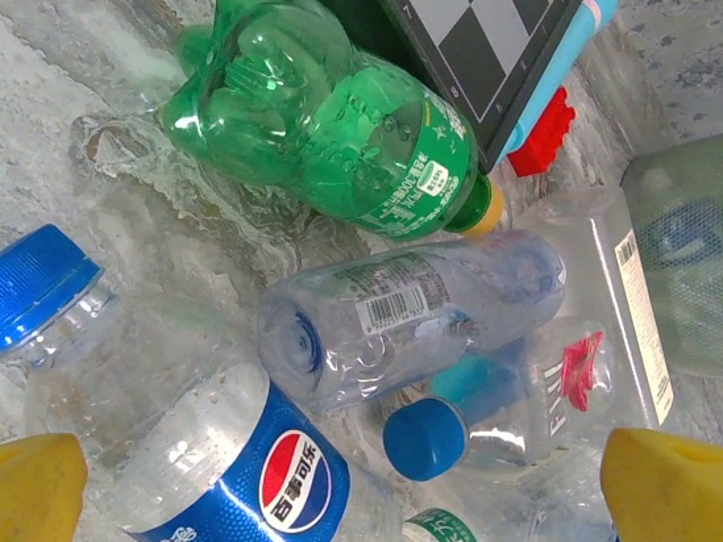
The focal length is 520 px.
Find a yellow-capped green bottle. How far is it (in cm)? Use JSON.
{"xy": [283, 107], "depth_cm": 14.7}
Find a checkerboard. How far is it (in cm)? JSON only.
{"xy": [486, 15], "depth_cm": 25.2}
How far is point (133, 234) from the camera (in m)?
0.172
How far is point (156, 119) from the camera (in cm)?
18.1
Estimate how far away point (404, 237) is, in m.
0.211
